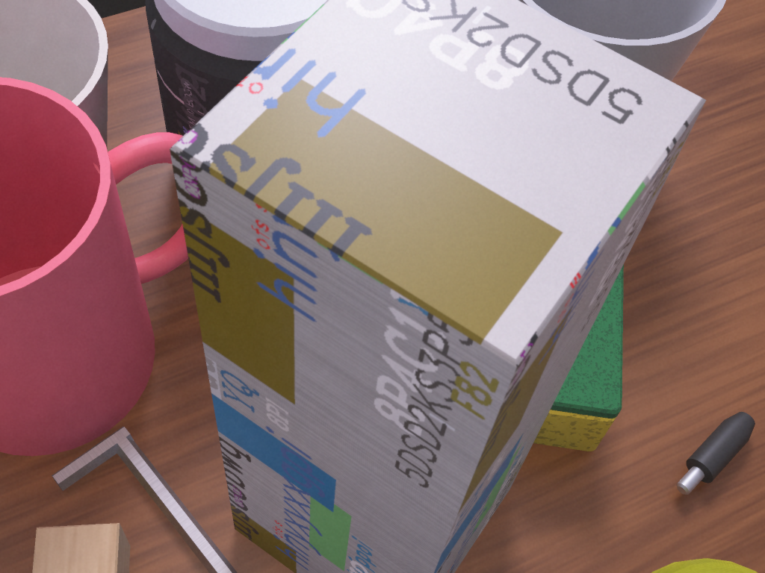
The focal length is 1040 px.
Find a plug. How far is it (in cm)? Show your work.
Location: (716, 451)
Endpoints: (703, 442), (726, 464)
Span in pixels = sqrt((726 - 703)^2 + (464 - 442)^2) = 32 px
Actual span ≈ 1.1 cm
Depth = focal length * actual span / span in pixels = 1040 * 1.1 / 32 = 35.8 cm
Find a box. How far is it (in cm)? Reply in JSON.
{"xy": [409, 263], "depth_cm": 17.3}
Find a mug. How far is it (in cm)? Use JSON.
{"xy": [84, 292], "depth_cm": 31.0}
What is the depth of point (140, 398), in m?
0.390
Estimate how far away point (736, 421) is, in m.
0.389
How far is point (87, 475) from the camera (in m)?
0.373
